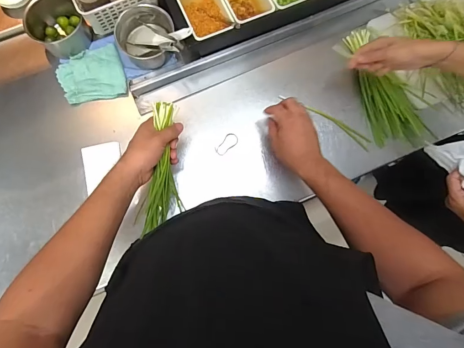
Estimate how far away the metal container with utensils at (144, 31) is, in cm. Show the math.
Endpoints: (124, 11), (182, 52)
Actual span ≈ 14.8 cm
Span in pixels = √((182 - 124)² + (52 - 11)²) = 71 px
Focal length ≈ 320 px
Distance from the camera = focal length × actual span / span in pixels = 320 × 14.8 / 71 = 66.7 cm
